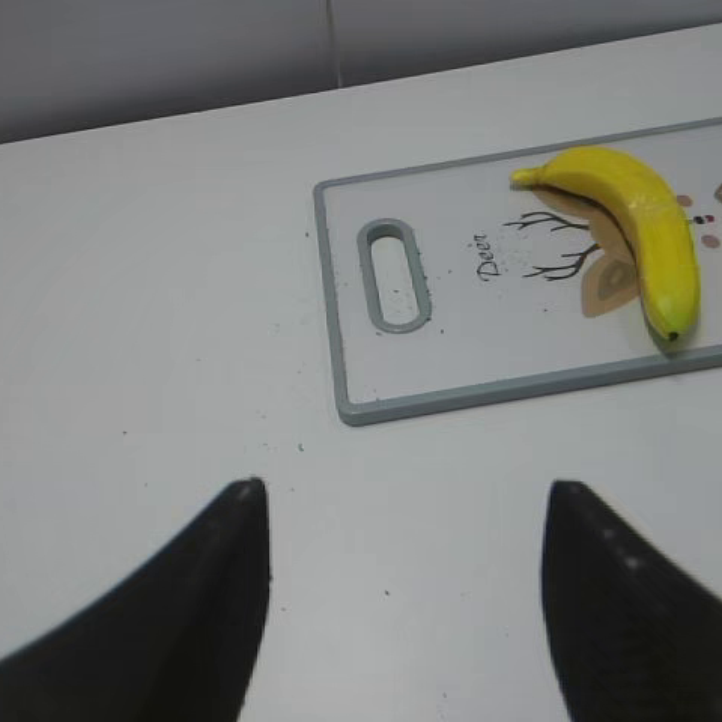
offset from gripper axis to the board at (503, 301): right by 66mm, down by 70mm
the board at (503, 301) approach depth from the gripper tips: 351mm
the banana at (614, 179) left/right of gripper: right
